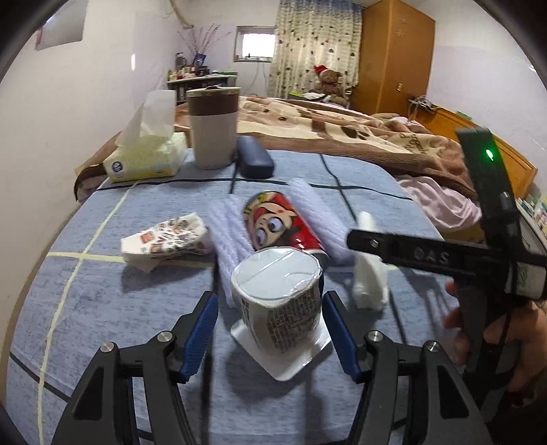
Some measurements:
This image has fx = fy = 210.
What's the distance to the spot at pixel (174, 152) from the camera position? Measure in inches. 11.4 inches
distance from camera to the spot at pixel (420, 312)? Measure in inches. 6.3 inches
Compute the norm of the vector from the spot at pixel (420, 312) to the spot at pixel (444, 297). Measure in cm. 5.0 centimetres
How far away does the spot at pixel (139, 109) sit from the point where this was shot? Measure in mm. 227 millimetres
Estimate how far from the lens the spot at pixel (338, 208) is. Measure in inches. 10.6 inches
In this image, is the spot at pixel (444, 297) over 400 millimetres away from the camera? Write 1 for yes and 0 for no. 0
